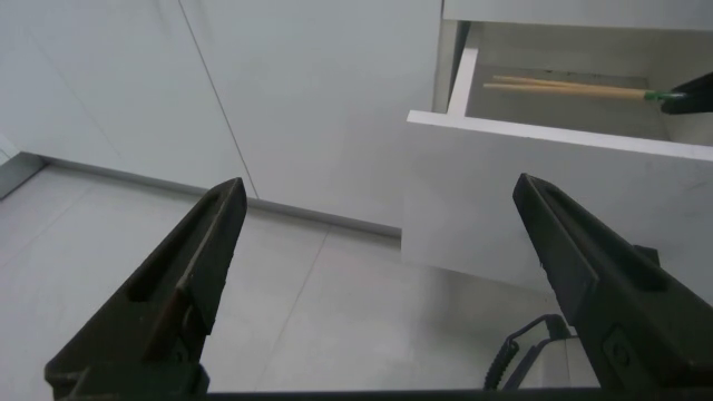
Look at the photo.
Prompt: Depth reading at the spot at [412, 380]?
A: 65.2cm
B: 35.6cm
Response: A

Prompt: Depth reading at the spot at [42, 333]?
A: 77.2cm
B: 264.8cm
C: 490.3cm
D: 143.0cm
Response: A

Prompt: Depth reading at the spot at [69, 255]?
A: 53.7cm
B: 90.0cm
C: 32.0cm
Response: B

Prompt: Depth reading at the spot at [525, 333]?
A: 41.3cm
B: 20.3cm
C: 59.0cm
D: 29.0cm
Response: C

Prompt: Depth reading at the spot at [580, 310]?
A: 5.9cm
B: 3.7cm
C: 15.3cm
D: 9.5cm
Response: D

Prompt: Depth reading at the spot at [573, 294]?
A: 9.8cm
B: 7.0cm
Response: A

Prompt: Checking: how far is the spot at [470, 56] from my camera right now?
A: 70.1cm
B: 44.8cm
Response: B

